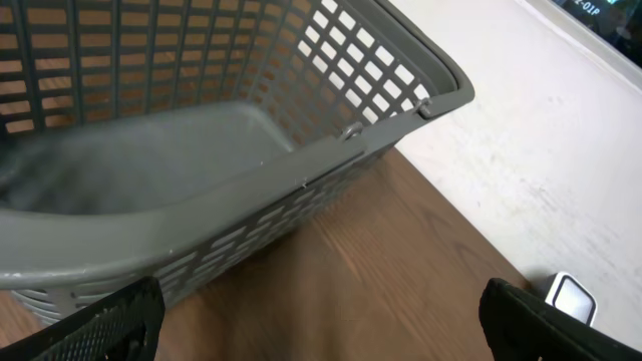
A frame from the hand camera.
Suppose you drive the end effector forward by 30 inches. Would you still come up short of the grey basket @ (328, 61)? nope
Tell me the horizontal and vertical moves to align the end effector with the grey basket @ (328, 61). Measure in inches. right: 0.3, up: 0.9
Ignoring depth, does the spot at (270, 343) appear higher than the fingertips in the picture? nope
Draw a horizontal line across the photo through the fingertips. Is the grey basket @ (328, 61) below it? nope
